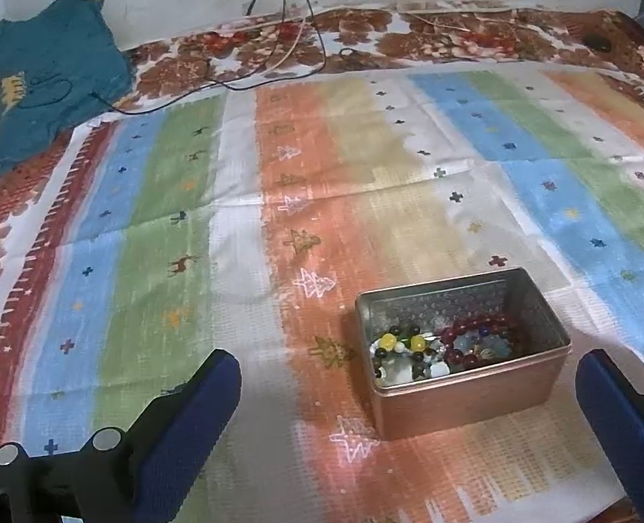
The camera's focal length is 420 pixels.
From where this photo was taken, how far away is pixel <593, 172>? approx. 51.2 centimeters
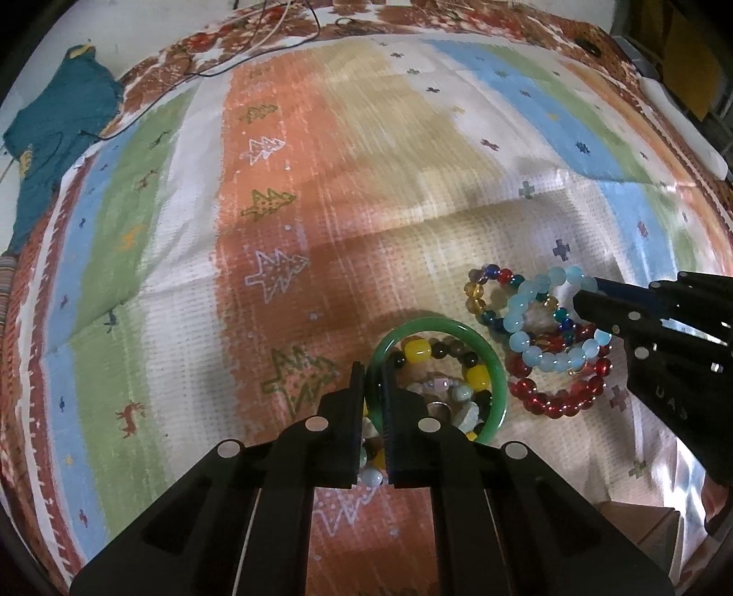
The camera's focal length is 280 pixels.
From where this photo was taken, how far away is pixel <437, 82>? approx. 25.0 centimeters
